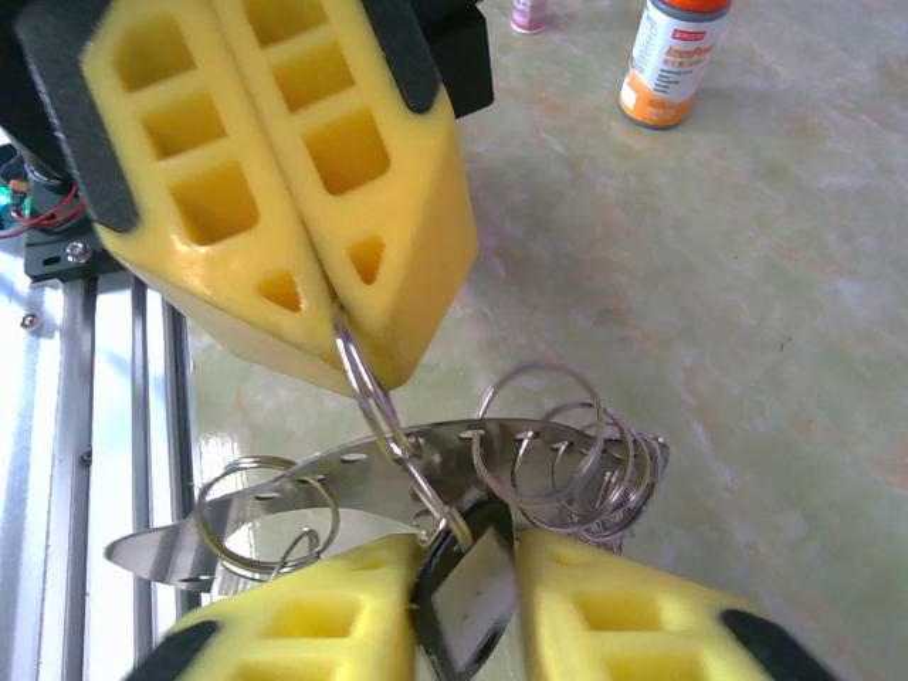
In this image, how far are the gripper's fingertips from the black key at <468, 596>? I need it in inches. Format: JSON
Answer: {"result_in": 0.3}
